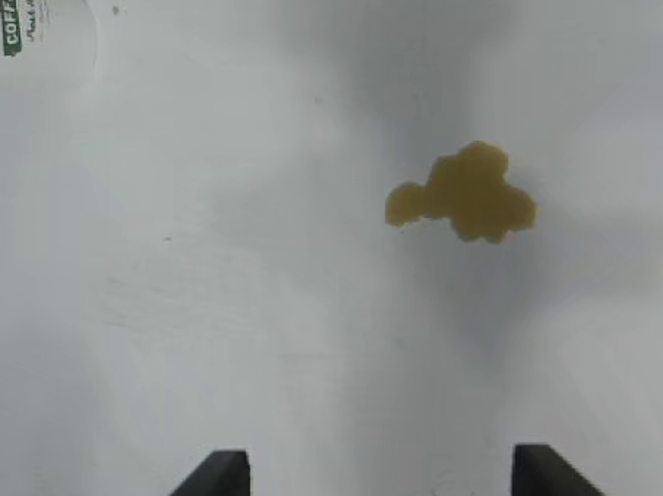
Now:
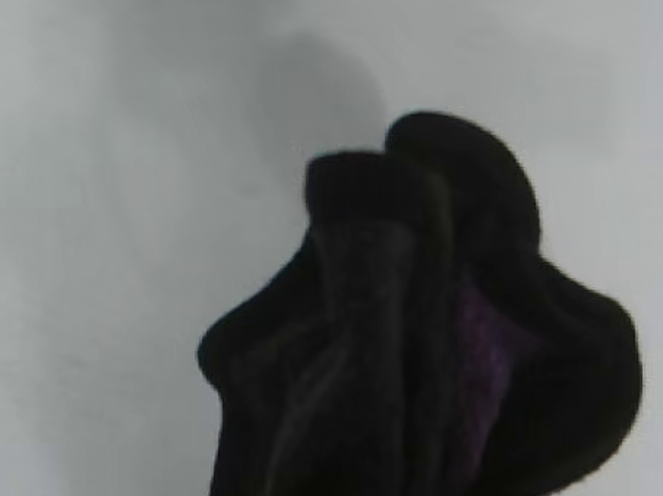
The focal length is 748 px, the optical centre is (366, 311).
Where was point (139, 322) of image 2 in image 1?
[248, 225]
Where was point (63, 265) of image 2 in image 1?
[196, 199]
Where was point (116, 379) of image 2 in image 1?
[241, 269]
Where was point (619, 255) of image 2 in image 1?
[558, 74]
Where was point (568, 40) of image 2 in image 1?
out of view
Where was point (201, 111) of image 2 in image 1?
[258, 65]
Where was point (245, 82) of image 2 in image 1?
[281, 35]
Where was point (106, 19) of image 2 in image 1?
[191, 23]
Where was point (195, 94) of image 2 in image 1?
[253, 54]
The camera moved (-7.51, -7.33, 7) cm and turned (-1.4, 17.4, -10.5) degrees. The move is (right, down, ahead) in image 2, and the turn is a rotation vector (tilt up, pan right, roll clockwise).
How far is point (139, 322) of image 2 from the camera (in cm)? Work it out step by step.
Match in image 1: (248, 225)
Lens distortion: small
Without the rotation = (248, 225) rotated by (1.4, -17.4, 10.5) degrees = (18, 153)
Disparity in y = 153 - 322 = -169 px
Pixels from centre = 153 - 311 = -158 px
Depth = (focal length · move down - pixels from centre · move ahead) / disparity = (748 · (-7.33) - (-158) · 7) / (-169) = (-5482.84 - (-1106)) / (-169) = -4376.84 / (-169) = 25.9 cm
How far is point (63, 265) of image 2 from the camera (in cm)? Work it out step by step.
Match in image 1: (196, 199)
Lens distortion: small
Without the rotation = (196, 199) rotated by (1.4, -17.4, 10.5) degrees = (-40, 110)
Disparity in y = 110 - 265 = -155 px
Pixels from centre = 110 - 311 = -201 px
Depth = (focal length · move down - pixels from centre · move ahead) / disparity = (748 · (-7.33) - (-201) · 7) / (-155) = (-5482.84 - (-1407)) / (-155) = -4075.84 / (-155) = 26.3 cm
